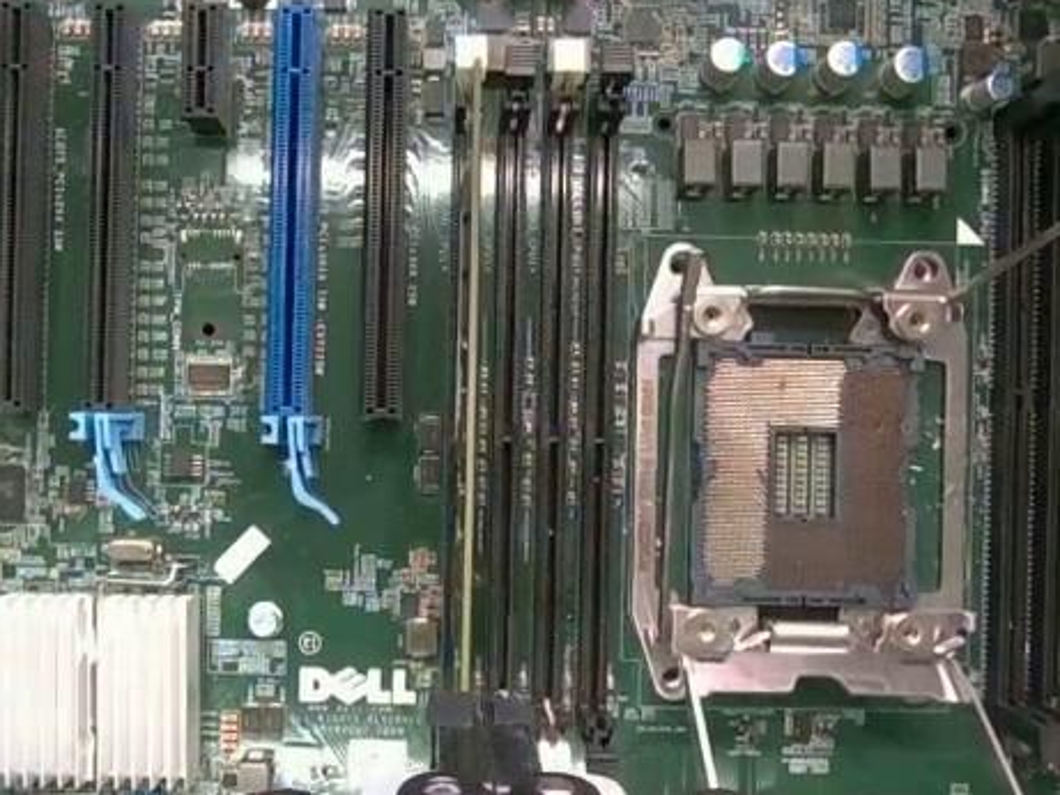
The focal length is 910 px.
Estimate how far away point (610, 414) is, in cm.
20.5
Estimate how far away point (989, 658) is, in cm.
20.6
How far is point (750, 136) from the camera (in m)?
0.206
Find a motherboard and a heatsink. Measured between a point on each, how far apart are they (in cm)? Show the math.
Motherboard: at (375, 299), depth ≈ 20.4 cm
Heatsink: at (95, 674), depth ≈ 20.0 cm
Offset in the image plane ≈ 10.4 cm
Depth offset = 20.4 - 20.0 = 0.4 cm
Straight-line distance = √(offset in the image plane² + depth offset²) = √(10.4² + 0.4²) = 10.4 cm
